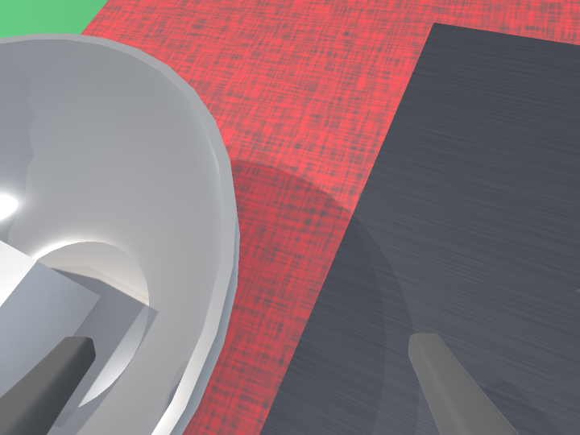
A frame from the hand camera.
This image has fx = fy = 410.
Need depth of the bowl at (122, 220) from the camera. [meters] 0.167 m
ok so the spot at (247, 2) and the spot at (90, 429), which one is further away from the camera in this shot the spot at (247, 2)
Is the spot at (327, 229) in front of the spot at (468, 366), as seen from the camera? no
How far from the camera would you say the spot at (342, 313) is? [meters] 0.143 m
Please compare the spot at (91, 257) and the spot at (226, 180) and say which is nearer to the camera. the spot at (226, 180)
